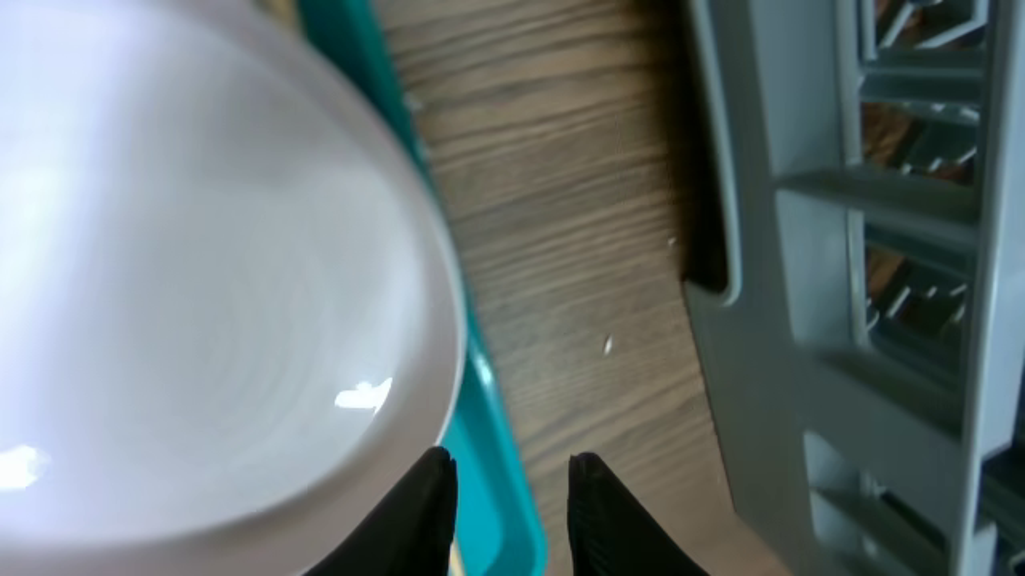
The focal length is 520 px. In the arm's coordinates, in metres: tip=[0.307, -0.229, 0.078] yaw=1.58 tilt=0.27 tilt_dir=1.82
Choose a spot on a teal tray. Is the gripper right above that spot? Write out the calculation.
Teal tray: pixel (500, 535)
Where the gripper would land: (452, 317)
Offset right in the image ≈ 0.018 m
Offset up in the image ≈ -0.111 m
Image right, in the arm's axes = (cos(yaw), sin(yaw)) = (cos(1.58), sin(1.58)) = (-0.009, 1.000)
Image up, in the arm's axes = (-sin(yaw), cos(yaw)) = (-1.000, -0.009)
Move = offset right × image right + offset up × image up = 0.018 × (-0.009, 1.000) + (-0.111) × (-1.000, -0.009) = (0.111, 0.019) m
Goal = tip + move = (0.307, -0.229) + (0.111, 0.019) = (0.418, -0.210) m
Length of the move = √(0.111² + 0.019²) = 0.113 m
Lined up (within 0.02 m)? 0.113 ≥ 0.02, so no
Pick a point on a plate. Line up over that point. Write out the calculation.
Plate: pixel (233, 320)
Where the gripper would land: (452, 317)
Offset right in the image ≈ -0.064 m
Offset up in the image ≈ -0.001 m
Image right, in the arm's axes = (cos(yaw), sin(yaw)) = (cos(1.58), sin(1.58)) = (-0.009, 1.000)
Image up, in the arm's axes = (-sin(yaw), cos(yaw)) = (-1.000, -0.009)
Move = offset right × image right + offset up × image up = -0.064 × (-0.009, 1.000) + (-0.001) × (-1.000, -0.009) = (0.002, -0.064) m
Goal = tip + move = (0.307, -0.229) + (0.002, -0.064) = (0.309, -0.293) m
Length of the move = √(0.002² + (-0.064)²) = 0.064 m
Lined up before the move (within 0.02 m)? 0.064 ≥ 0.02, so no
